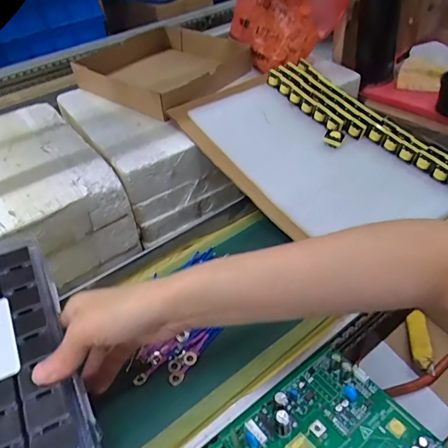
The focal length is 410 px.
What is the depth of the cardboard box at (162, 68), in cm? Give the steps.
Edge pixels: (101, 97), (241, 43)
Actual span: about 26.3 cm
Span in pixels = sqrt((241 - 101)^2 + (97 - 43)^2) = 150 px
Distance = focal length * actual span / span in pixels = 410 * 26.3 / 150 = 71.9 cm
